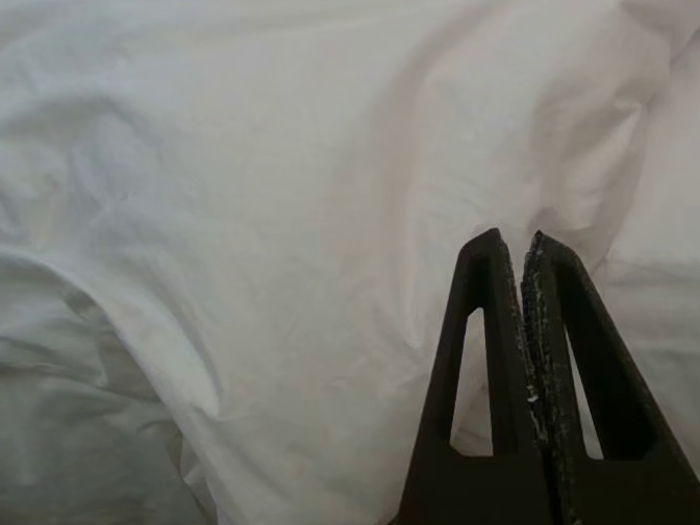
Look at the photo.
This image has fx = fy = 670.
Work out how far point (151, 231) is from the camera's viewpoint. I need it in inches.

Somewhere near 14.4in.

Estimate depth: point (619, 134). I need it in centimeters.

Roughly 35.7cm.

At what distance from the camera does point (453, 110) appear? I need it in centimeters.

Somewhere near 35.4cm.

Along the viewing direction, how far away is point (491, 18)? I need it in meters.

Estimated at 0.377m.

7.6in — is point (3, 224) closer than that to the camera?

no

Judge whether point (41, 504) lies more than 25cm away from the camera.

yes

